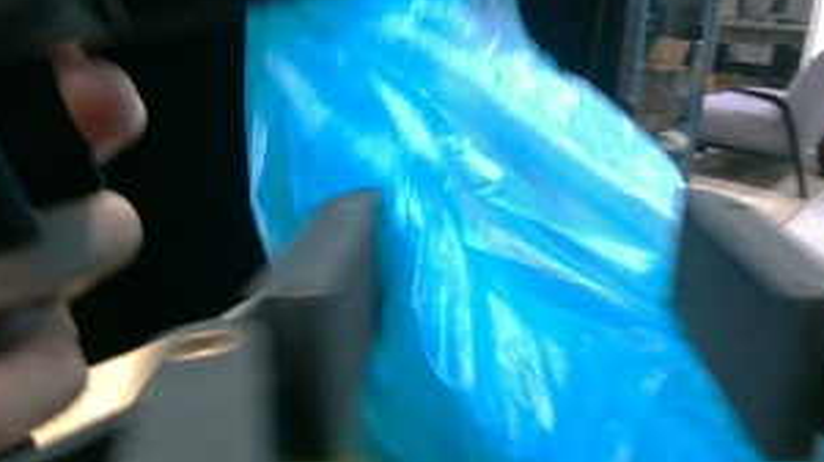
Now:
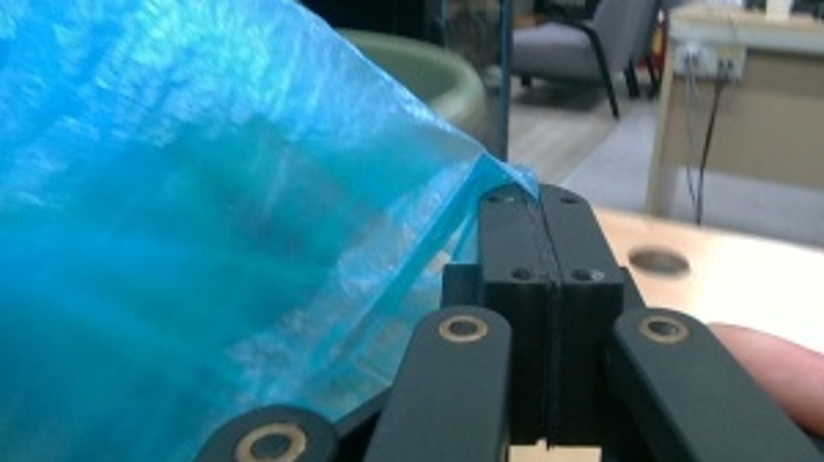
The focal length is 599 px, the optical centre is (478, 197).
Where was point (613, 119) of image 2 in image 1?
[799, 199]
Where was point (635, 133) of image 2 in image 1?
[822, 216]
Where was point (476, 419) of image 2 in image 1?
on the gripper
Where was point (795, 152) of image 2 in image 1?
out of view
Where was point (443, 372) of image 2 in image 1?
on the gripper
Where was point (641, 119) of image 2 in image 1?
out of view
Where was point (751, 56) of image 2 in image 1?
out of view
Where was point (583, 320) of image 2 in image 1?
on the gripper
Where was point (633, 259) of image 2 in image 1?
out of view
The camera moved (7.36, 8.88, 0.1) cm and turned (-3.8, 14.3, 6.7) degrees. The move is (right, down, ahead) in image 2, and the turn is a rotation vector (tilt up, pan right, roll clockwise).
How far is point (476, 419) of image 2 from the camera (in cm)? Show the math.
Match in image 1: it moves with the camera, so can't triangulate
Depth by eye ~ 5.7 cm
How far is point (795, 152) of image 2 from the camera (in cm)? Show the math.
Match in image 1: out of view, so can't triangulate
Depth by eye ~ 154.7 cm
